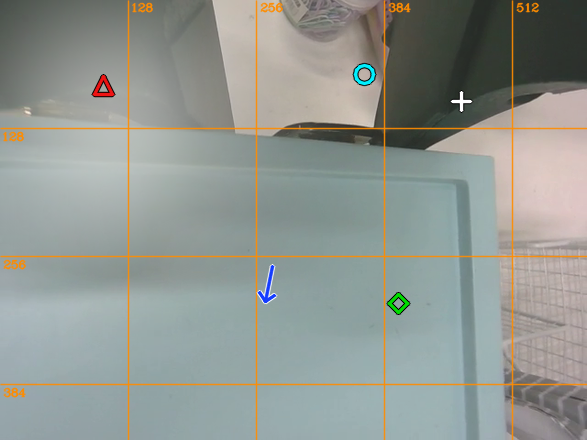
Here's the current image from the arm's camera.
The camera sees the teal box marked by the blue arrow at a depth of 8.3 cm.
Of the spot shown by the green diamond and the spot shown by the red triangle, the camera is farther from the spot shown by the green diamond.
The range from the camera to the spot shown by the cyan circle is 28.2 cm.
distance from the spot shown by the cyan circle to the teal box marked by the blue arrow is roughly 24.7 cm
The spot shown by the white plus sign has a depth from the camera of 7.5 cm.
